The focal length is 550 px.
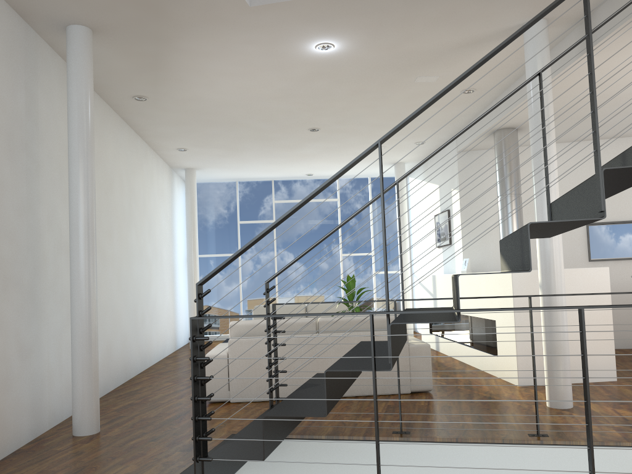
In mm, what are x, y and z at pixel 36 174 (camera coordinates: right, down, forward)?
(-1662, -457, 3249)

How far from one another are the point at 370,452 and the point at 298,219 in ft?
19.1

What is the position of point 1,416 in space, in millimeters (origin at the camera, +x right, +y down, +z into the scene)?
(-1585, 831, 2757)

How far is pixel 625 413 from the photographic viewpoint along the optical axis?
3.12m

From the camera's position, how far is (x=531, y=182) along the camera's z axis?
19.4ft

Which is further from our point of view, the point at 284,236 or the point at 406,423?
the point at 284,236

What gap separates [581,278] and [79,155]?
3.55 metres

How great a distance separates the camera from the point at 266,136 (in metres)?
5.90

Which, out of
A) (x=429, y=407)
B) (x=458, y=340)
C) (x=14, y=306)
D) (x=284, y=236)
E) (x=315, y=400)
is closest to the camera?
(x=315, y=400)

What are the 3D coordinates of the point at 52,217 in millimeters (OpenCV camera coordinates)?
(-1666, -214, 3462)

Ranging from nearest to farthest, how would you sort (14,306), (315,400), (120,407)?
(315,400), (14,306), (120,407)

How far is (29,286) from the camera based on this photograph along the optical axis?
311cm

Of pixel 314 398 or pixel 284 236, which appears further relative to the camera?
pixel 284 236

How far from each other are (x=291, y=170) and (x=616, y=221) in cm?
413

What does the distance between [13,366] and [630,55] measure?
4135mm

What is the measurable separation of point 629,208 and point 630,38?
2908 mm

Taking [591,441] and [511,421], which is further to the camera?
[511,421]

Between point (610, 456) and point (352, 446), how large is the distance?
1246 mm

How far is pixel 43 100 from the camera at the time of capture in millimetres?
3390

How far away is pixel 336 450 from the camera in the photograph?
291 centimetres

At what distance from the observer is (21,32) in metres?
3.14

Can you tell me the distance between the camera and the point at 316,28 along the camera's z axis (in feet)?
11.2

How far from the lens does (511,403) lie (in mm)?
3481
